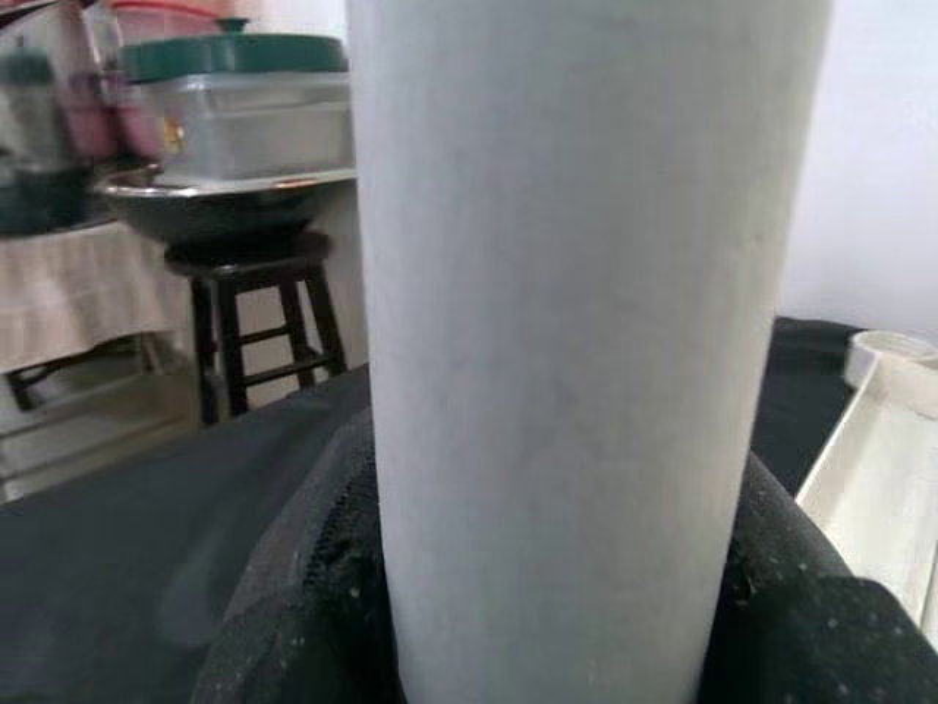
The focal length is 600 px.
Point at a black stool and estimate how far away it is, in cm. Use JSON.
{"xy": [223, 272], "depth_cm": 78.5}
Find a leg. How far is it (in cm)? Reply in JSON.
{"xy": [320, 299], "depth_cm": 91.0}
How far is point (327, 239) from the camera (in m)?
0.879
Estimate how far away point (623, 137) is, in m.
0.045
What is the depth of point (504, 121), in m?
0.044
